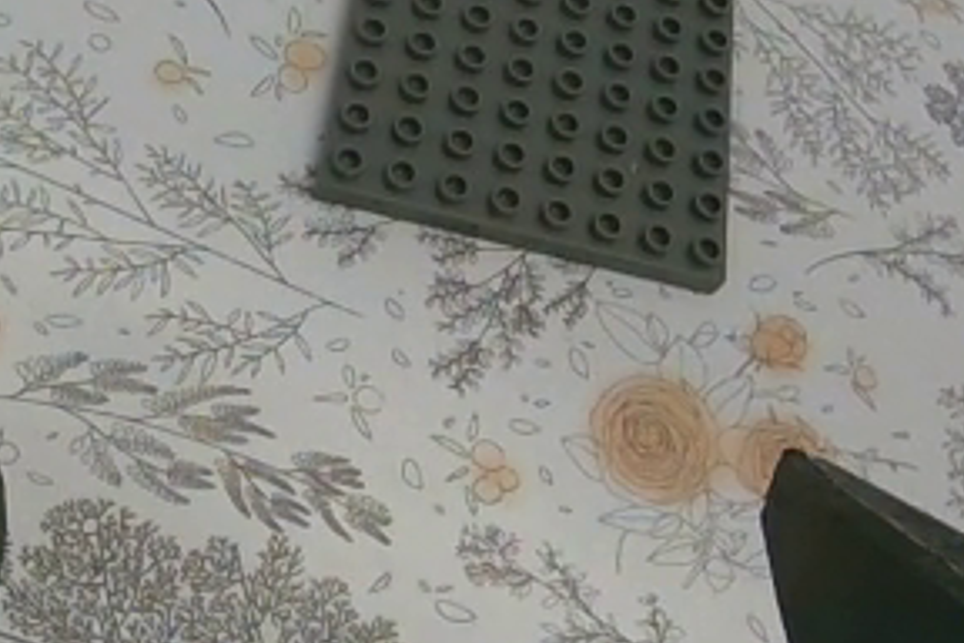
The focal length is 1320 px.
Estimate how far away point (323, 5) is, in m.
0.415
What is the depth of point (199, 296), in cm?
36.5
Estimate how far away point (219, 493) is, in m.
0.344
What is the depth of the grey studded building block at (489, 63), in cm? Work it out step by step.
Actual size ≈ 12.4 cm
Opposite edges: (349, 29), (726, 120)
Size in the image = √((726 - 349)² + (120 - 29)²) = 388 px
Depth = focal length · actual size / size in the image = 1320 · 12.4 / 388 = 42.2 cm
